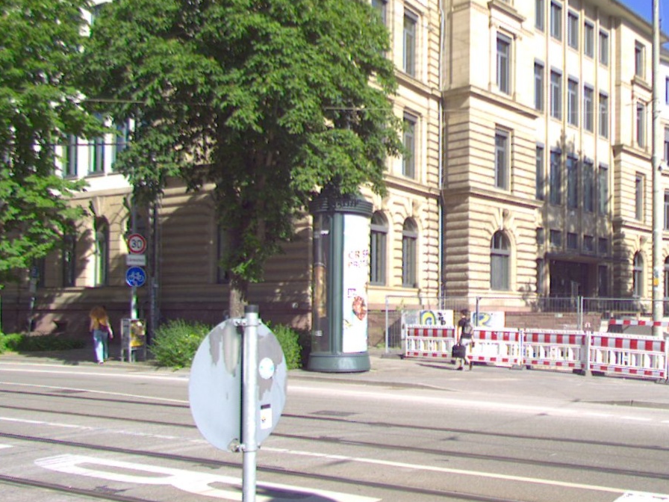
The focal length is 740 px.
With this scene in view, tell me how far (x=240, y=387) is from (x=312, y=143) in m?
6.12

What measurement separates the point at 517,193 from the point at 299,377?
20.7 m

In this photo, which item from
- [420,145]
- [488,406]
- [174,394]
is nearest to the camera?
[488,406]

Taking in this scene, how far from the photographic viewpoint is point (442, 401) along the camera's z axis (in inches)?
528

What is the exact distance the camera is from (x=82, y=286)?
3480cm

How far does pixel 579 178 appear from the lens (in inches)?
1610

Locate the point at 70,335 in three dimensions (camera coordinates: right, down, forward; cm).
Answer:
(-1135, 363, 3463)

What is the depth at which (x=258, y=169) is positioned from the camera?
19.8 m

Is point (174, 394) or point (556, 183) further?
point (556, 183)

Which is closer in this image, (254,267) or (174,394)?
(174,394)

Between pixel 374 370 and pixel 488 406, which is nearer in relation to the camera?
pixel 488 406

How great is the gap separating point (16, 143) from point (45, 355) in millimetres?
7984

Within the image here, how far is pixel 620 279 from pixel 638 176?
7063 mm

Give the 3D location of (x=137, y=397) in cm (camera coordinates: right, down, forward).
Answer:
(-354, 262, 1417)

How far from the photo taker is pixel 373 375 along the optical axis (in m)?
18.9

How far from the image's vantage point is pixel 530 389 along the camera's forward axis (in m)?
15.5

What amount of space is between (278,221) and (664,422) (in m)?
12.8

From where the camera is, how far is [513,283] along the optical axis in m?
35.3

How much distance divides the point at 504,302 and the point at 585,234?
385 inches

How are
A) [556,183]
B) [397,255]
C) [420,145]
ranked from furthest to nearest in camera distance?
[556,183] > [420,145] > [397,255]

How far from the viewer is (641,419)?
10.6 meters

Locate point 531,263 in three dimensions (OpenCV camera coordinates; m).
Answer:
(9.89, 0.55, 36.31)

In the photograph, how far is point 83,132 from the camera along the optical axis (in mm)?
28505
